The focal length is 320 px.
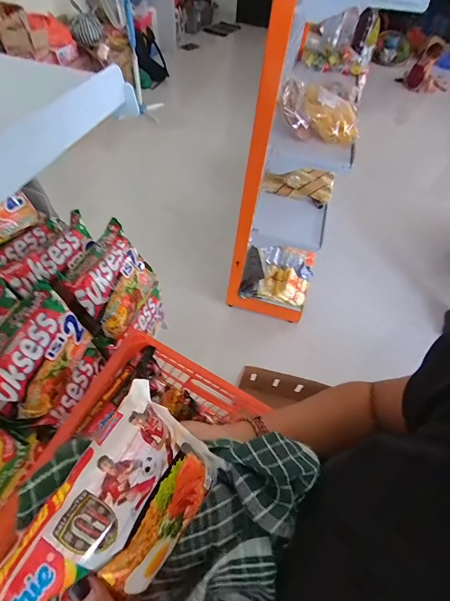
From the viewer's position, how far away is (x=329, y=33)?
147.2 centimetres

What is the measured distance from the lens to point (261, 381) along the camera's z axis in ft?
4.347

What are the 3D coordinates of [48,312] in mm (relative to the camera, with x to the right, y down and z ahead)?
(-207, 14, 373)

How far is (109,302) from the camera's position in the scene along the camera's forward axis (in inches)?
17.16

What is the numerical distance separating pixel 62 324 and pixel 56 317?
0.011 metres

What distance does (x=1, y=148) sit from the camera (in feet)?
0.694

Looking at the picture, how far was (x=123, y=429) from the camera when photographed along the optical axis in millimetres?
174

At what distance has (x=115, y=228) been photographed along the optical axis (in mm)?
478

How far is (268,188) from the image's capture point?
4.625ft

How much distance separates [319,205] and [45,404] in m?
1.283

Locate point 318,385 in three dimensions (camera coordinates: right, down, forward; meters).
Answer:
(0.377, 0.343, 1.289)

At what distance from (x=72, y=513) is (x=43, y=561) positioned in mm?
20

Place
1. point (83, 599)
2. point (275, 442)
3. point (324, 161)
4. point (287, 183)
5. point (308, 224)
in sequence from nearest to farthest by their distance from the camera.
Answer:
point (83, 599), point (275, 442), point (324, 161), point (287, 183), point (308, 224)

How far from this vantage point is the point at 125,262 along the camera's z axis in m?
0.463

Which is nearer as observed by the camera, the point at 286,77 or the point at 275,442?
the point at 275,442

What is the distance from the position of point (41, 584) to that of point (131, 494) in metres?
0.048

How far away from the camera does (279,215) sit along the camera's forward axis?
152.9cm

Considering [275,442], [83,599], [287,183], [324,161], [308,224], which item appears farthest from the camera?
[308,224]

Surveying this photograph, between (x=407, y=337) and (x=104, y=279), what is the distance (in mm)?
1996

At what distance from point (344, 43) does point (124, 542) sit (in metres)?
1.930

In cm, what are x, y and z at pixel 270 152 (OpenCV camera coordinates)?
(15.1, -49.6, 106.6)

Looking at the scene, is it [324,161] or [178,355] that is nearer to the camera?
[178,355]

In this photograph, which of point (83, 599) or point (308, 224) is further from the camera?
point (308, 224)
